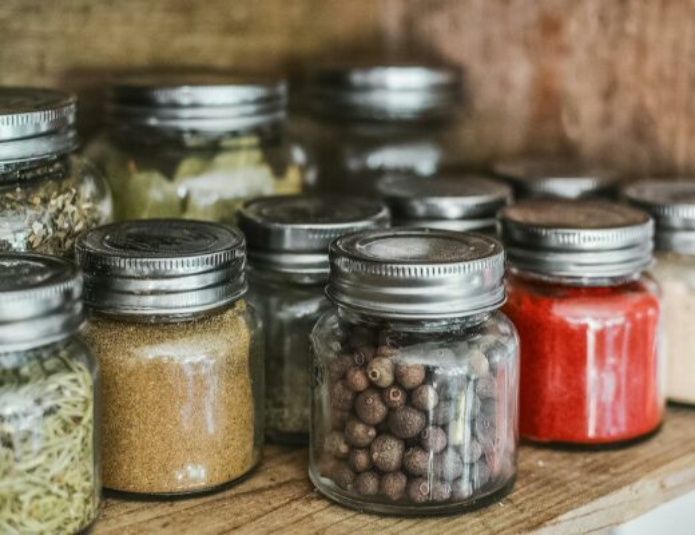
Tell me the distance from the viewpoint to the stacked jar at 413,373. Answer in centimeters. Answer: About 42.6 cm from the camera.
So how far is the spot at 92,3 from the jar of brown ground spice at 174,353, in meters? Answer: It comes to 0.155 m.
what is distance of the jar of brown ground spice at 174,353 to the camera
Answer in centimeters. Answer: Close to 43.2 cm.
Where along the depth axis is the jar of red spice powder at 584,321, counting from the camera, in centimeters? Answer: Its depth is about 46.8 cm.
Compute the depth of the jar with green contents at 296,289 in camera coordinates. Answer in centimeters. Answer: 47.5 cm or so.
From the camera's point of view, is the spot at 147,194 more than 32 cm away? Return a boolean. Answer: True
